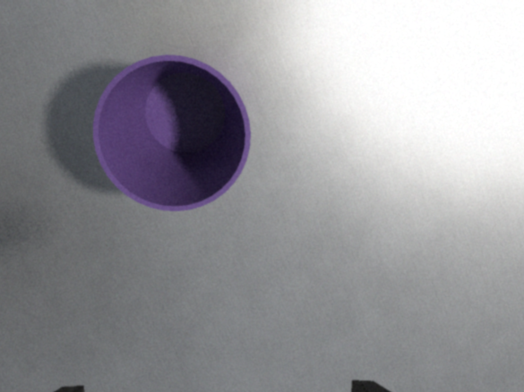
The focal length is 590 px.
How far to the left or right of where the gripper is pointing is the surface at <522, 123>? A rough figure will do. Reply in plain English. To line the gripper up with the surface at <522, 123>, it needs to move 8 inches right.
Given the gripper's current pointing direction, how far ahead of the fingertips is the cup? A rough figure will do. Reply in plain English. The approach-axis offset between the TCP and the cup is 11 inches.
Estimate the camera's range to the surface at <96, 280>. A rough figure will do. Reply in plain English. The camera depth at the surface at <96, 280> is 18 inches.
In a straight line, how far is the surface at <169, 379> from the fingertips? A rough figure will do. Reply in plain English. From the fingertips, the distance to the surface at <169, 379> comes to 13 inches.
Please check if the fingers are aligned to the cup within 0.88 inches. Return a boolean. false
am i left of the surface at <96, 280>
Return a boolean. false
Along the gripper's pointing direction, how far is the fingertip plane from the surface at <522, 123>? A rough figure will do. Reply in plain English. Projected onto the approach axis, the distance from the fingertips to the surface at <522, 123> comes to 11 inches.
